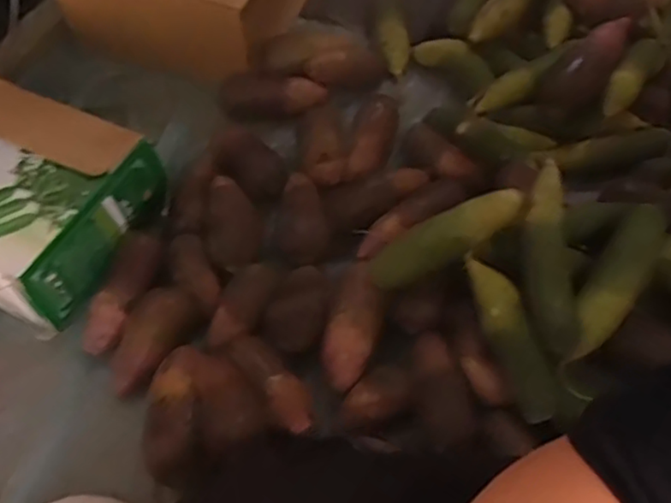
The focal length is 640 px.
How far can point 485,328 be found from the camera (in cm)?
74.8

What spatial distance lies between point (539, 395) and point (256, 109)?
0.65 m

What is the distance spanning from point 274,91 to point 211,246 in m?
0.32

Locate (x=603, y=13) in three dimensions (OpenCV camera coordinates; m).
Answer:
(0.463, -0.411, 1.111)

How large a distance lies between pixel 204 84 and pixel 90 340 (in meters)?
0.49

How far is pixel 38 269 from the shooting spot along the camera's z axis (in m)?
0.76

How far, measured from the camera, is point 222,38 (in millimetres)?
1021

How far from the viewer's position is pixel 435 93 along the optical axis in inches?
43.22

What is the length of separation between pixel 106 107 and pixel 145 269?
392mm

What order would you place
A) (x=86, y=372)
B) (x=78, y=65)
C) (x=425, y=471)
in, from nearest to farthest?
(x=425, y=471) < (x=86, y=372) < (x=78, y=65)

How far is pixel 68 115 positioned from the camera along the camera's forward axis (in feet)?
2.94

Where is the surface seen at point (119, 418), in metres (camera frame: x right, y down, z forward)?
(-0.269, 0.208, 0.783)

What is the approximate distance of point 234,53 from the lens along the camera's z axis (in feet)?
3.38

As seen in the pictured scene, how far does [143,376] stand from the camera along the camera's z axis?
79.3 centimetres

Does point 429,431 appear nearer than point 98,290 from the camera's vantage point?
Yes

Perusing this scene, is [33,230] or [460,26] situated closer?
[33,230]

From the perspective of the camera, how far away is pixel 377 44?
112.3 centimetres

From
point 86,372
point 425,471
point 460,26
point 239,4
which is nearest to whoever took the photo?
point 425,471

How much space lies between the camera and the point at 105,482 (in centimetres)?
73.6

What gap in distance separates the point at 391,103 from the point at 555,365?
488 millimetres

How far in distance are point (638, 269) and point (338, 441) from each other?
0.42m

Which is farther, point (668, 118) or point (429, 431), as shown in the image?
point (668, 118)

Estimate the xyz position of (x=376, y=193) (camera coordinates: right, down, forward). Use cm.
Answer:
(5.8, -8.2, 90.9)
